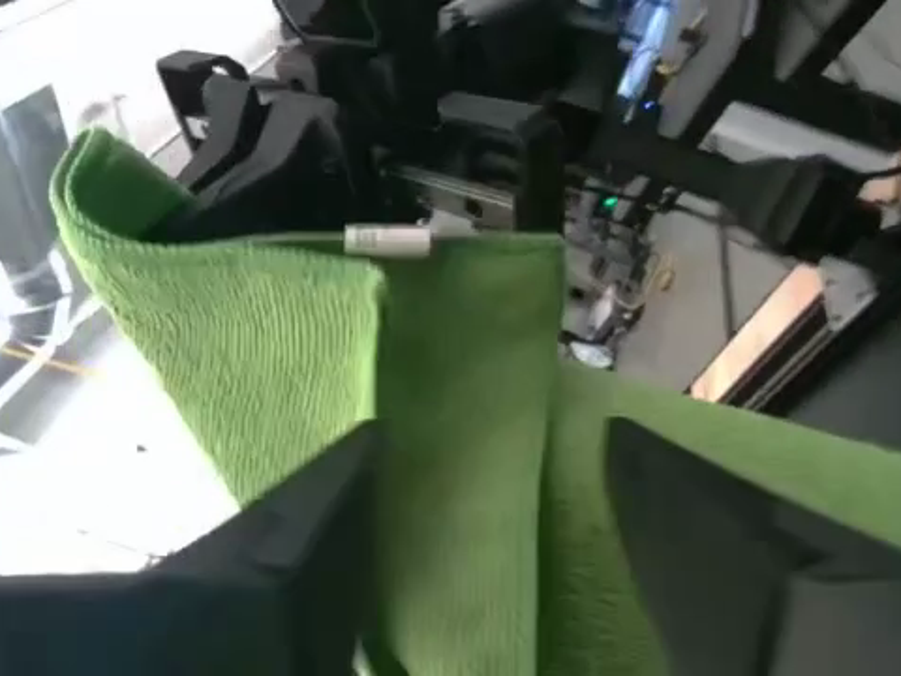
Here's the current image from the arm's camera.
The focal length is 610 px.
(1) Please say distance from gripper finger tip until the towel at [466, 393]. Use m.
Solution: 0.018 meters.
